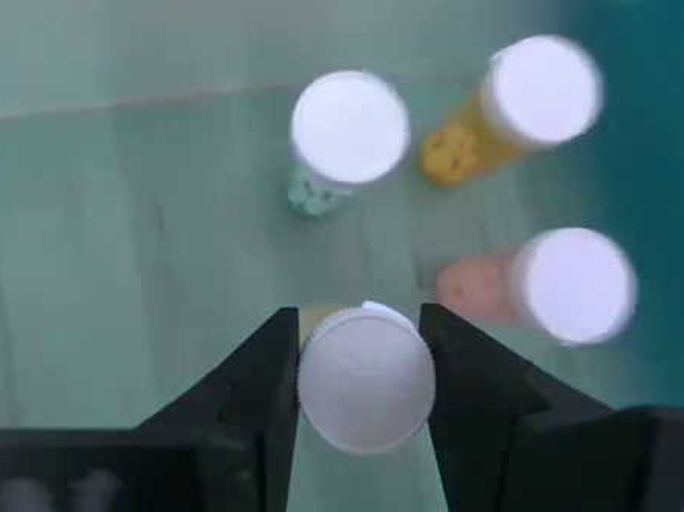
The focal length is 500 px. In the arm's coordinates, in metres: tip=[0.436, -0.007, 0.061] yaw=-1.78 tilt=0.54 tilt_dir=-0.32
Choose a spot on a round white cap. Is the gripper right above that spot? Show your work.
Round white cap: at (365, 365)
Spot straight below the gripper: (338, 323)
Offset right in the picture ≈ 0.000 m
Offset up in the picture ≈ -0.007 m
Picture right, in the arm's axes = (cos(yaw), sin(yaw)) = (cos(-1.78), sin(-1.78)) = (-0.208, -0.978)
Picture up, in the arm's axes = (-sin(yaw), cos(yaw)) = (0.978, -0.208)
Move = offset right * picture right + offset up * picture up = 0.000 * (-0.208, -0.978) + (-0.007) * (0.978, -0.208) = (-0.007, 0.001) m
New position = tip + move = (0.436, -0.007) + (-0.007, 0.001) = (0.429, -0.006) m
Distance to move = sqrt((-0.007)^2 + 0.001^2) = 0.007 m
Lined up (within 0.02 m)? 0.007 < 0.02, so yes
